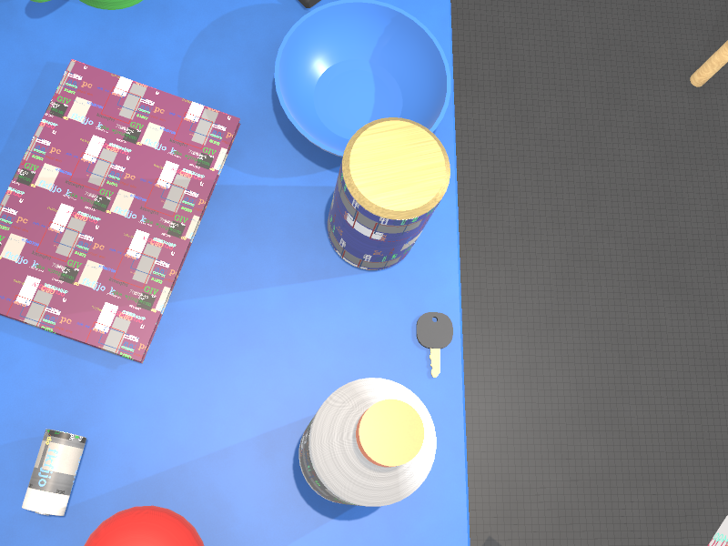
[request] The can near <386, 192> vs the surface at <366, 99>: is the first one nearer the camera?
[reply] Yes.
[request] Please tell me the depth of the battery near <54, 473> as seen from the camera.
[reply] It's about 51.1 centimeters away.
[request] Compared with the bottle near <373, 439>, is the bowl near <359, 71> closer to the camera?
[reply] No.
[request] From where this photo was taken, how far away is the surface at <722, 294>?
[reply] Roughly 144.4 centimeters from the viewpoint.
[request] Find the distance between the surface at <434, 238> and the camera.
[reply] Approximately 61.0 centimeters.
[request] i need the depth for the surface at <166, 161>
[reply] The surface at <166, 161> sits about 59.0 centimeters away.
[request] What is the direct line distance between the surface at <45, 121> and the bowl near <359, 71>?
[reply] About 23.4 centimeters apart.
